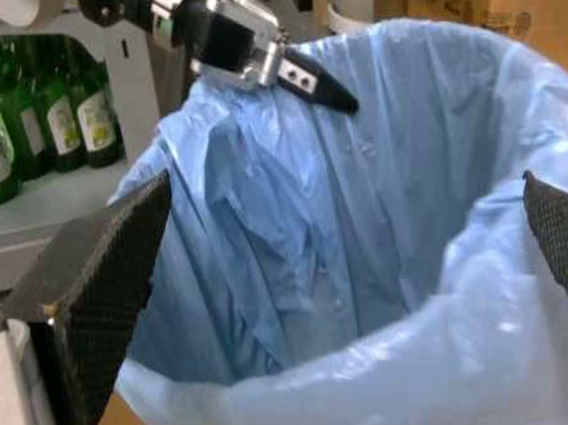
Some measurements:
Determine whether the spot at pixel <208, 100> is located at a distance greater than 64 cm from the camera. no
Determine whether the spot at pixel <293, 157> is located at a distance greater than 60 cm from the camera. no
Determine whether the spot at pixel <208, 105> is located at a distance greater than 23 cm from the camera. yes
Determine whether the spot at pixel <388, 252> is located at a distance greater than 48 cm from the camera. no
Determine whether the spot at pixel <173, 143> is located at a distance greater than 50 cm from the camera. no
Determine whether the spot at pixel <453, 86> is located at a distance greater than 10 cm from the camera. yes
